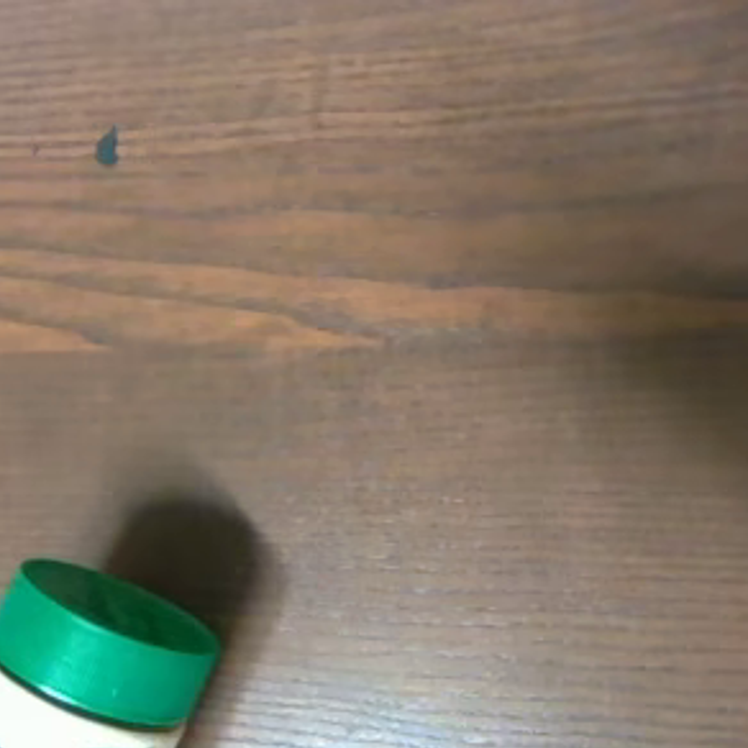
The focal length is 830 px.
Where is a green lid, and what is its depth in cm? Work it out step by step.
Location: (96, 641)
Endpoints: (3, 599), (200, 691)
Apparent span = sqrt((200 - 3)^2 + (691 - 599)^2) = 217 px
Physical span ≈ 6.2 cm
Depth = focal length * physical span / apparent span = 830 * 6.2 / 217 = 23.7 cm
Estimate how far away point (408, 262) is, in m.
0.292
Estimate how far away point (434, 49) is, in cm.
30.3
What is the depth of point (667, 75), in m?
0.283
